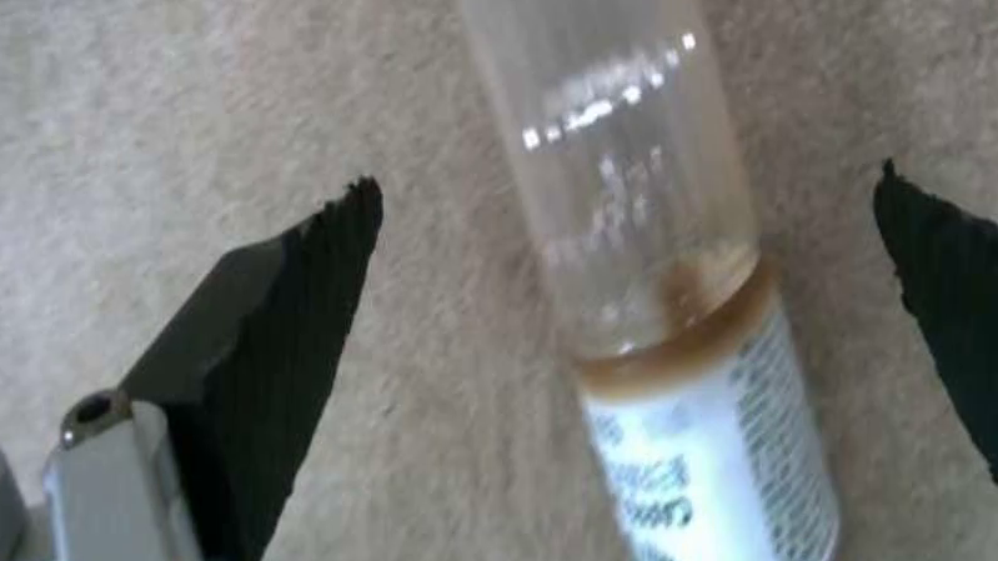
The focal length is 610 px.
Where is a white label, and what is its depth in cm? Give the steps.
Position in the image: (713, 461)
Edge pixels: (613, 500), (819, 443)
Apparent span = √((819 − 613)² + (500 − 443)²) = 214 px
True span ≈ 5.0 cm
Depth = focal length × true span ÷ apparent span = 610 × 5.0 ÷ 214 = 14.3 cm
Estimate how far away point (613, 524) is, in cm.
19.1
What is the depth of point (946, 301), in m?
0.102
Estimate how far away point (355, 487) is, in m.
0.215
